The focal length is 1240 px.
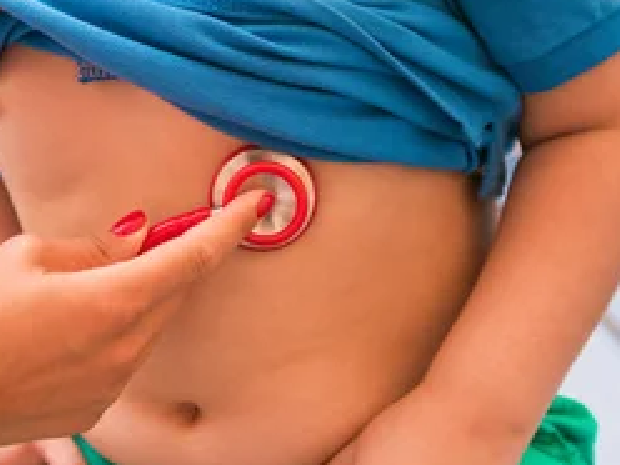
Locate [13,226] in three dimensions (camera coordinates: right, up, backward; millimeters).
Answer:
(-208, 4, -854)

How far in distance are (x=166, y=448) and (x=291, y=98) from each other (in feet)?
0.73

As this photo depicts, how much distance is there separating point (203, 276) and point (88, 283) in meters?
0.07

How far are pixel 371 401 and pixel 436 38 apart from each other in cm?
21

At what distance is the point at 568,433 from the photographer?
31.6 inches

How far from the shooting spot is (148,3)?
0.66 meters

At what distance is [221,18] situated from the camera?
663mm

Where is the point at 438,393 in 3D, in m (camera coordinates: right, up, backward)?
(0.07, -0.09, -0.69)

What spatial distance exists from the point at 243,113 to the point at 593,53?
0.19 meters

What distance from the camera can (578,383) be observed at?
163 cm

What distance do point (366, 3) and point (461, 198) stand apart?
15cm

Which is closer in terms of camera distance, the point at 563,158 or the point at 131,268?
the point at 131,268

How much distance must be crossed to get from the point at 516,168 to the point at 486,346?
130 millimetres

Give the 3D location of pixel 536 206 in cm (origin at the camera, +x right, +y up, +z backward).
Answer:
(13, 2, -72)

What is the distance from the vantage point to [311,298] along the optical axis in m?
0.71

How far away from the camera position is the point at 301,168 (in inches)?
26.8

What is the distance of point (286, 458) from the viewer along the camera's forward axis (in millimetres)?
718

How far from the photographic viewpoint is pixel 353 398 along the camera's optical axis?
0.72m

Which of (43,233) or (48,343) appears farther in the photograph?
(43,233)

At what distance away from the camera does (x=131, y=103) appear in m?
0.70
